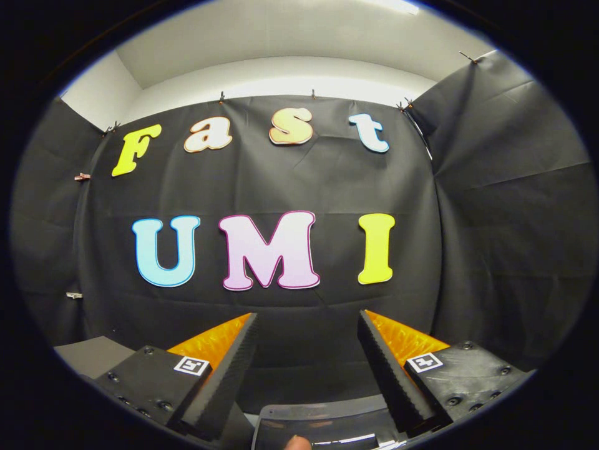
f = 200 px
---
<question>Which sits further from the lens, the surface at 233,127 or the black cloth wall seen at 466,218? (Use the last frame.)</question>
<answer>the surface at 233,127</answer>
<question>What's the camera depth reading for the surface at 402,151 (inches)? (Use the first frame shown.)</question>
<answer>31.0 inches</answer>
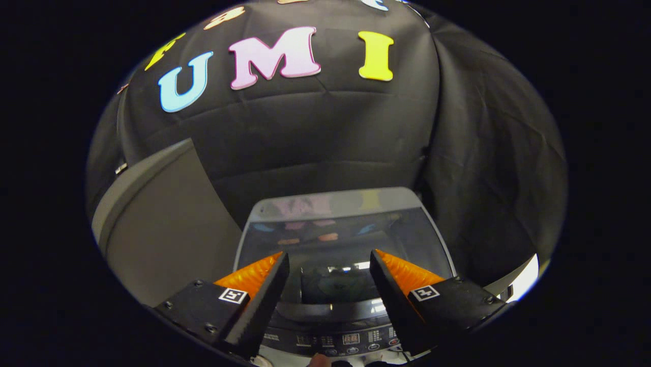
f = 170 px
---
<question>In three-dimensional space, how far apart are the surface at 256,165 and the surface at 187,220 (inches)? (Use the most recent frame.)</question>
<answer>16.8 inches</answer>
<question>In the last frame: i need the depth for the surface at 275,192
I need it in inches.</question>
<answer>27.1 inches</answer>
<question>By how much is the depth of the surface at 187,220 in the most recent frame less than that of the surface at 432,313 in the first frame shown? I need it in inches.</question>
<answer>4.6 inches</answer>
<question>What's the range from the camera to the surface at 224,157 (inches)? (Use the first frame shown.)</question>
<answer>28.2 inches</answer>
